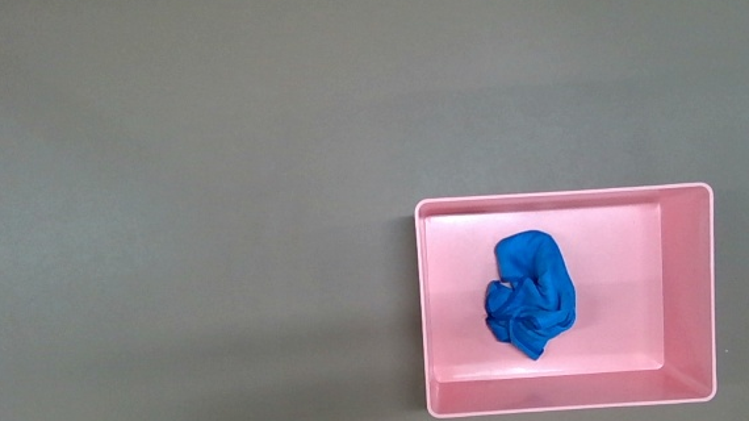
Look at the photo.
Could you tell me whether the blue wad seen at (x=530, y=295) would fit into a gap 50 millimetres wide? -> No.
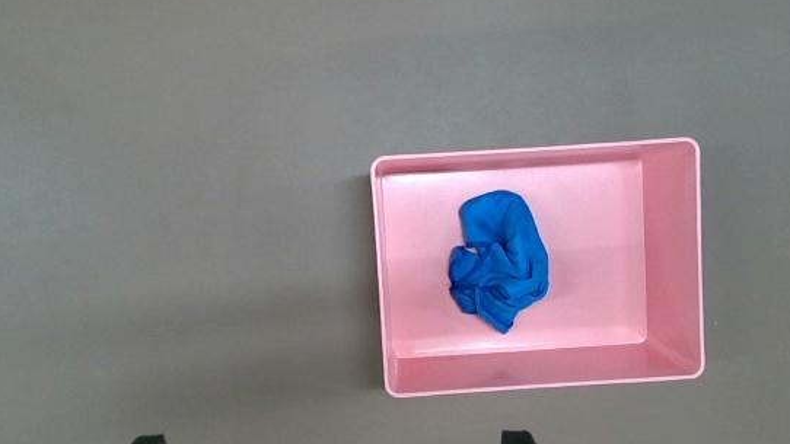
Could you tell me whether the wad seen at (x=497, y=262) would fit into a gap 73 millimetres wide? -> No.
